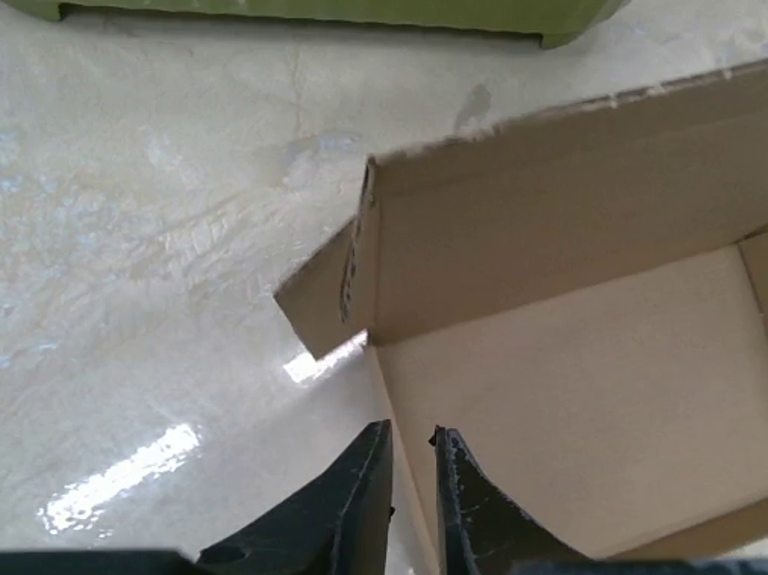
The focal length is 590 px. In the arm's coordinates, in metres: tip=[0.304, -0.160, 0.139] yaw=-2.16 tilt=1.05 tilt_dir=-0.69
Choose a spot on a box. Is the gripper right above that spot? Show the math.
Box: pixel (626, 303)
Where the gripper would land: (373, 446)
Error right in the image ≈ 0.121 m
Error up in the image ≈ 0.070 m
Image right, in the arm's axes = (cos(yaw), sin(yaw)) = (cos(-2.16), sin(-2.16)) = (-0.556, -0.831)
Image up, in the arm's axes = (-sin(yaw), cos(yaw)) = (0.831, -0.556)
Move = error right × image right + error up × image up = 0.121 × (-0.556, -0.831) + 0.070 × (0.831, -0.556) = (-0.009, -0.139) m
New position = tip + move = (0.304, -0.160) + (-0.009, -0.139) = (0.295, -0.299) m
Distance to move = √((-0.009)² + (-0.139)²) = 0.139 m
Lined up (within 0.02 m)? 0.139 ≥ 0.02, so no
